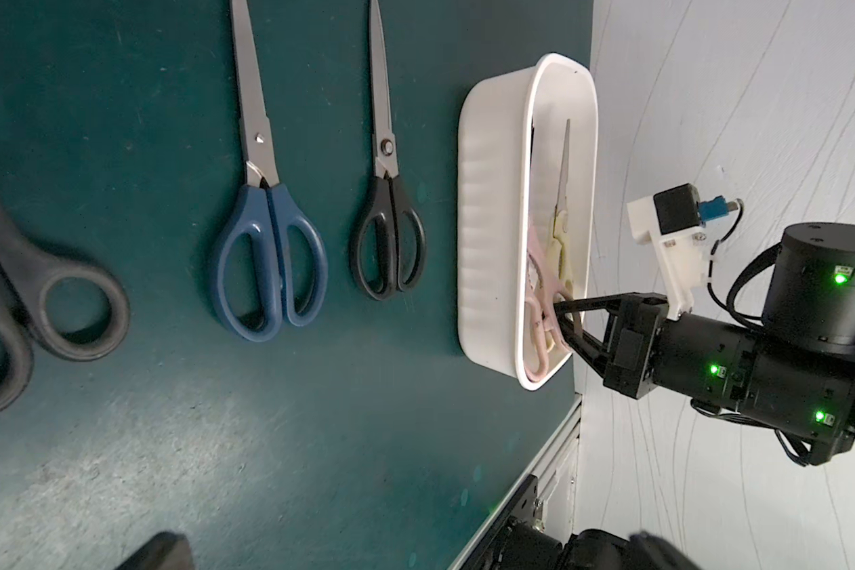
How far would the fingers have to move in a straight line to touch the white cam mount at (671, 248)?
About 33 cm.
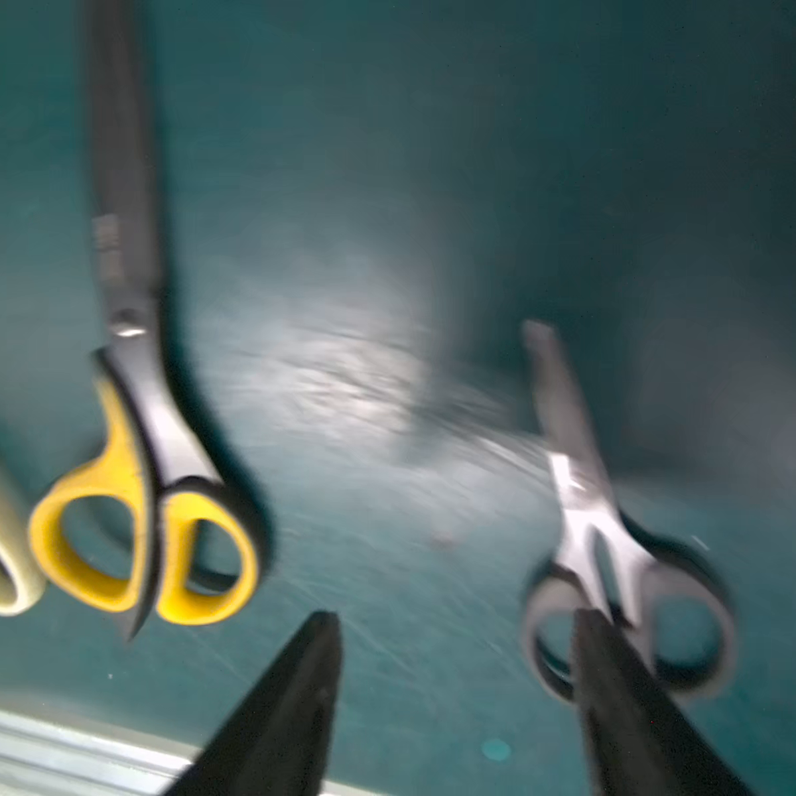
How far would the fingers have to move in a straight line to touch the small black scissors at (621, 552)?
About 6 cm.
